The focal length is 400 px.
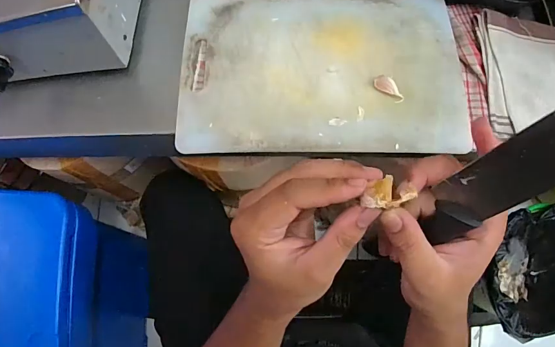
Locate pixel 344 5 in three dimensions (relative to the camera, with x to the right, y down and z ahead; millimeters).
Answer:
(90, -216, 476)

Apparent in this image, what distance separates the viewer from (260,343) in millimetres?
305

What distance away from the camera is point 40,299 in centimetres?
53.0

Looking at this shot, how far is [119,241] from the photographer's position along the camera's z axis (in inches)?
30.24

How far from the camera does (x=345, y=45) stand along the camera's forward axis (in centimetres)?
46.3

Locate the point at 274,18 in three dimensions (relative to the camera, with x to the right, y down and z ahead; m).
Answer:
(-0.002, -0.195, 0.473)

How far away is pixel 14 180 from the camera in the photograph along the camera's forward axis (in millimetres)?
799

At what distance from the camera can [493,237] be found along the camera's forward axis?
0.232 metres

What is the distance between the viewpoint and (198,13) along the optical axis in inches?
18.99

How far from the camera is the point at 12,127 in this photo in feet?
1.617

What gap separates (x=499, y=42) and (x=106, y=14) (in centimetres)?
49.5

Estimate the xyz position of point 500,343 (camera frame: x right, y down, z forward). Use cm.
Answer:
(68.2, 50.3, 97.5)

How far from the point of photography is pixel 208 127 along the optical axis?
44.6 centimetres
